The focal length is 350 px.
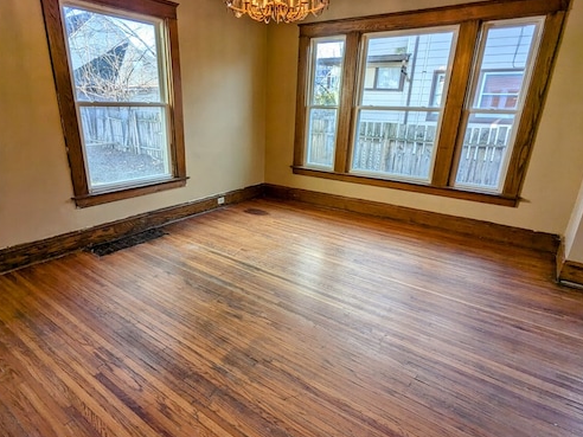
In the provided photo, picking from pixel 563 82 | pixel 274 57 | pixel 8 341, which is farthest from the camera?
pixel 274 57

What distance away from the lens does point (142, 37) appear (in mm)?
3641

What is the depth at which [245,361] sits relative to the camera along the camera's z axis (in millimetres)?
2000

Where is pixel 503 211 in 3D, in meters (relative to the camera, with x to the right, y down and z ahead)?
(2.34, -0.06, 4.07)

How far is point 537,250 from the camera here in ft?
12.9

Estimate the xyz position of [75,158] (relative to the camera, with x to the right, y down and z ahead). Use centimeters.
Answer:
(-206, -57, 319)

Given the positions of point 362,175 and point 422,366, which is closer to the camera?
point 422,366

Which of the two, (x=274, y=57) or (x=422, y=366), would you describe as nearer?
(x=422, y=366)

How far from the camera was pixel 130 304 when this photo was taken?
97.6 inches

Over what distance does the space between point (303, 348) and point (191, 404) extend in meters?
0.76

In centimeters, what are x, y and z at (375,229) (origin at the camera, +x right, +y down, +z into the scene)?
(102, 14, 438)

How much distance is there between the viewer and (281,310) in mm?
2539

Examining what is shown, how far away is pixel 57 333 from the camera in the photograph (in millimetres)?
2115

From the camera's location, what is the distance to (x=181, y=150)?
422cm

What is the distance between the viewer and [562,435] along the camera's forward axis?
1677 mm

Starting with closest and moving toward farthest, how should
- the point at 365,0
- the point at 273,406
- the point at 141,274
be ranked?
the point at 273,406, the point at 141,274, the point at 365,0

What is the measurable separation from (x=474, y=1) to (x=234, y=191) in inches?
139

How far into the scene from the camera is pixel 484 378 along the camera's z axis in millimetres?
2009

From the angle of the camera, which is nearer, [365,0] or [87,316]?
[87,316]

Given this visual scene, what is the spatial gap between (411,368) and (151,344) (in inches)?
62.4

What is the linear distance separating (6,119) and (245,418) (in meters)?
2.97

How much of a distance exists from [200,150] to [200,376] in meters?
3.25

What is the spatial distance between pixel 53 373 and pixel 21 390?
0.15 metres
